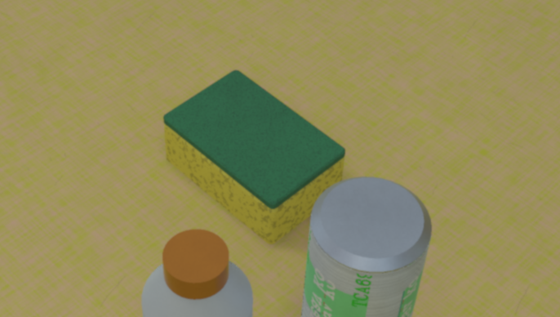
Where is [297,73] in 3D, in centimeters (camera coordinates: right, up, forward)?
(1.2, 5.7, 70.2)

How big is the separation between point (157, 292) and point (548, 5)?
42.0cm

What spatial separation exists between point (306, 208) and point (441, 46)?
0.187 meters

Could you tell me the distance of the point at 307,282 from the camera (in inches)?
18.75

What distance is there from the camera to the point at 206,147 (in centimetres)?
60.0

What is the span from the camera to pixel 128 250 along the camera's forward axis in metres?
0.598

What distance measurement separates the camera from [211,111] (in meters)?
0.620

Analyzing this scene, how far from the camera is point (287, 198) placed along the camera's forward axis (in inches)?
22.91

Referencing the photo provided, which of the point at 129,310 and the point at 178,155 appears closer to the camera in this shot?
the point at 129,310

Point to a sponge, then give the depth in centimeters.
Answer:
(252, 154), 59.8 centimeters

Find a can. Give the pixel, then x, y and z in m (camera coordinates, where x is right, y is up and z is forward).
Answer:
[362,273], at (0.035, -0.048, 0.436)

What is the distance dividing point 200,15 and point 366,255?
34.8cm

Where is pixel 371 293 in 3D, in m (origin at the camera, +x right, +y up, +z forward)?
(0.039, -0.058, 0.447)

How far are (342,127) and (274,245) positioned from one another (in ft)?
0.349

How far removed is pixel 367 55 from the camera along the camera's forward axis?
71.7 centimetres

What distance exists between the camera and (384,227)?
446mm

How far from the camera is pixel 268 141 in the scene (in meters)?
0.605

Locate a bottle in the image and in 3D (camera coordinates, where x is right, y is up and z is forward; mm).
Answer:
[197,305], at (-37, -66, 465)
